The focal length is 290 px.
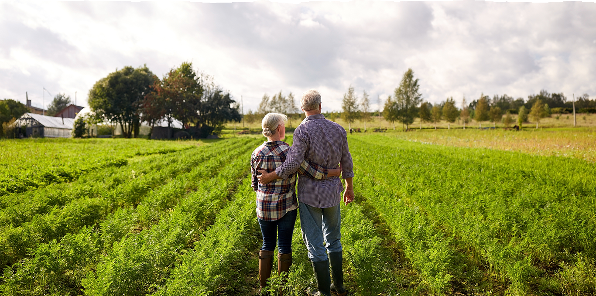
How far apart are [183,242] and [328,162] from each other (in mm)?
2571

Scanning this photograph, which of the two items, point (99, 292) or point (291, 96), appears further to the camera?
point (291, 96)

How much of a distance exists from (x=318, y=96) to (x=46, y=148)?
20518 mm

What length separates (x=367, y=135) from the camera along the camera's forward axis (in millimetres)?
34531

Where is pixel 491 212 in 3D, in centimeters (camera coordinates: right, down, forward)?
(332, 111, 497)

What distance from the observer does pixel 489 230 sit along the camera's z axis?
4.16 m

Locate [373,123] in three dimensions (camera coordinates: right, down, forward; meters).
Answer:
(15.48, -5.03, 59.53)

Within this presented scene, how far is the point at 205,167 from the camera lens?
10.5 m

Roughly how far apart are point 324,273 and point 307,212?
0.63 m

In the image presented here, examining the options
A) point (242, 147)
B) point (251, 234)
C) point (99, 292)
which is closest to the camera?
point (99, 292)

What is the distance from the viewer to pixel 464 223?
169 inches

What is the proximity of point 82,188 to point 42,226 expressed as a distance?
2.77m

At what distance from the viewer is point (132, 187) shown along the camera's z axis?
22.2 feet

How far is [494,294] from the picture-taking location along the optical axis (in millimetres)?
3287

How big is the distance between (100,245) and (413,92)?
162ft

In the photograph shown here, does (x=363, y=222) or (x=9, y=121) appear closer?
(x=363, y=222)

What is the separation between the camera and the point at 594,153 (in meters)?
12.4

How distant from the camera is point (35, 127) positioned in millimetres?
33750

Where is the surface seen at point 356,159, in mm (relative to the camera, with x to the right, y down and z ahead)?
(2632, 513, 13078)

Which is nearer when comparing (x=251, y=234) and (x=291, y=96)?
(x=251, y=234)

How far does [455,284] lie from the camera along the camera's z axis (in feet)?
11.9

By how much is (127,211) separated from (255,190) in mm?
3518

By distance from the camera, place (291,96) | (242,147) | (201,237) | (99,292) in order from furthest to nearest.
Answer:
1. (291,96)
2. (242,147)
3. (201,237)
4. (99,292)
